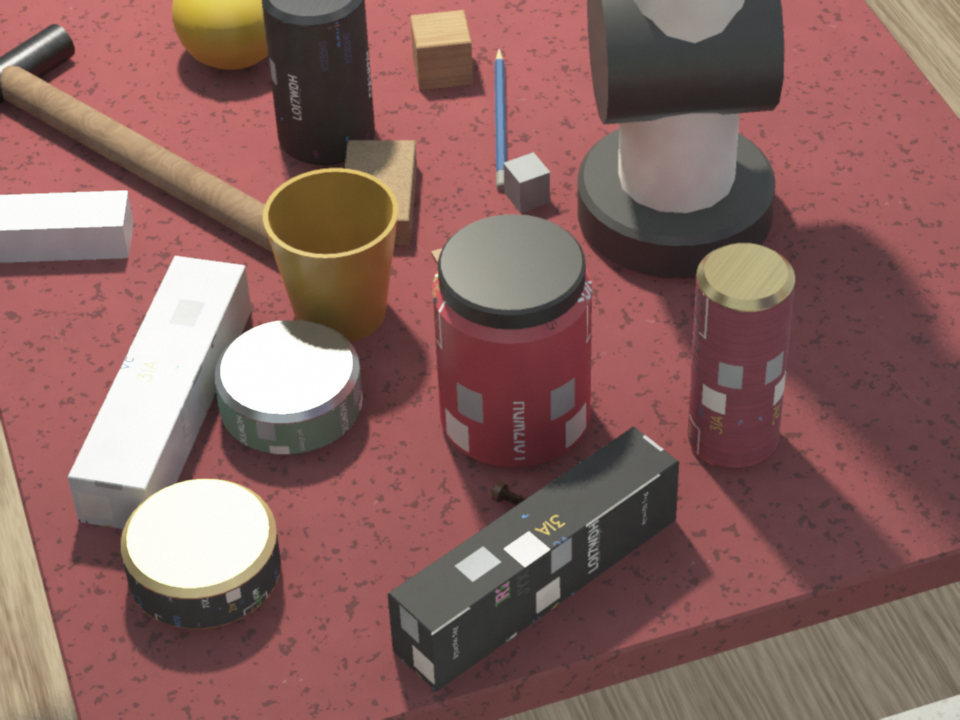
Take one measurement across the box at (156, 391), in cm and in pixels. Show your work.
Actual span ≈ 5.7 cm
Edge pixels: (119, 373), (205, 415)
Span in the image = √((205 − 119)² + (415 − 373)²) = 96 px
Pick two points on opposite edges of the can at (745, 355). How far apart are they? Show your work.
Actual span ≈ 5.2 cm
Edge pixels: (692, 353), (786, 358)
Span in the image = √((786 − 692)² + (358 − 353)²) = 94 px
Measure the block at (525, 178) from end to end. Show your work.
Actual span ≈ 3.3 cm
Edge pixels: (518, 158), (535, 206)
Span in the image = √((535 − 518)² + (206 − 158)²) = 51 px
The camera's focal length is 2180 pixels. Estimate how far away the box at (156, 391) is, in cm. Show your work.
Depth = focal length × actual span ÷ span in the image = 2180 × 5.7 ÷ 96 = 129.4 cm
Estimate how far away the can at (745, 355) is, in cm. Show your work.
Depth = focal length × actual span ÷ span in the image = 2180 × 5.2 ÷ 94 = 120.6 cm
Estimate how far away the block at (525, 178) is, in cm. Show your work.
Depth = focal length × actual span ÷ span in the image = 2180 × 3.3 ÷ 51 = 141.1 cm
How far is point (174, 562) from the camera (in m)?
1.17
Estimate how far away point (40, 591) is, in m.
2.20
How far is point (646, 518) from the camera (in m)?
1.20
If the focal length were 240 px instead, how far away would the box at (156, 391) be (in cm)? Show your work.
Depth = focal length × actual span ÷ span in the image = 240 × 5.7 ÷ 96 = 14.2 cm
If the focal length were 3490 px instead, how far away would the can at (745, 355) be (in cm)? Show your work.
Depth = focal length × actual span ÷ span in the image = 3490 × 5.2 ÷ 94 = 193.1 cm
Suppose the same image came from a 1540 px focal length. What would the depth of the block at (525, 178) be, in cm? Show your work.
Depth = focal length × actual span ÷ span in the image = 1540 × 3.3 ÷ 51 = 99.6 cm
